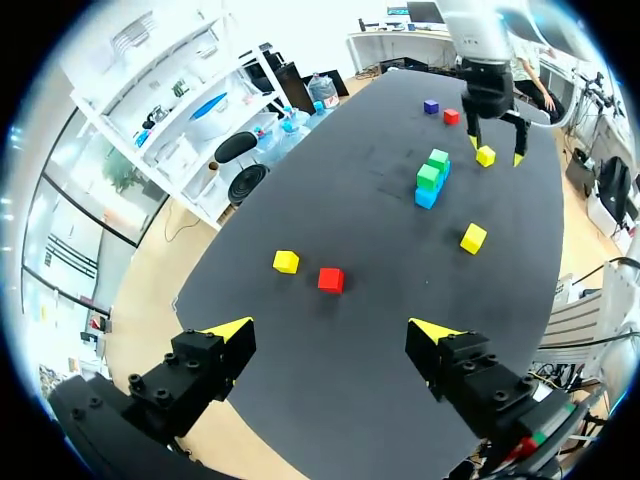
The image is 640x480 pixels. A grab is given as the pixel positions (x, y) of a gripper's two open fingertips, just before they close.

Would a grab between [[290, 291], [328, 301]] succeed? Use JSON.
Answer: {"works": false, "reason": "slips"}

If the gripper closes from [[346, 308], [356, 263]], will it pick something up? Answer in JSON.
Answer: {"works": false, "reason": "misses"}

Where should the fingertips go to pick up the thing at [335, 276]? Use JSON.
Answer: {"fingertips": [[311, 281], [356, 286]]}

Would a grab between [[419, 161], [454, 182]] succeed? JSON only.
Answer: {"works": true}

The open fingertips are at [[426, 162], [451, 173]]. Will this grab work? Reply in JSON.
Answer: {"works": true}

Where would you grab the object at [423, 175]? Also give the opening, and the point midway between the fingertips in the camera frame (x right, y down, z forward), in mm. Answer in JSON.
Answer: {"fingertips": [[412, 181], [451, 175]], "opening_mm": 76, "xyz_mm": [179, -115, 324]}

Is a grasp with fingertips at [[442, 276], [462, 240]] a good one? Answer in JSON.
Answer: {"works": false, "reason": "finger_hits_object"}

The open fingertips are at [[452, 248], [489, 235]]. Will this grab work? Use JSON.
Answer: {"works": true}

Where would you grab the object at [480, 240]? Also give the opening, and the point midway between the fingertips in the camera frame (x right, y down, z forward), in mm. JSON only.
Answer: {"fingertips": [[458, 233], [484, 249]], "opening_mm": 52, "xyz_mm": [224, -4, 279]}

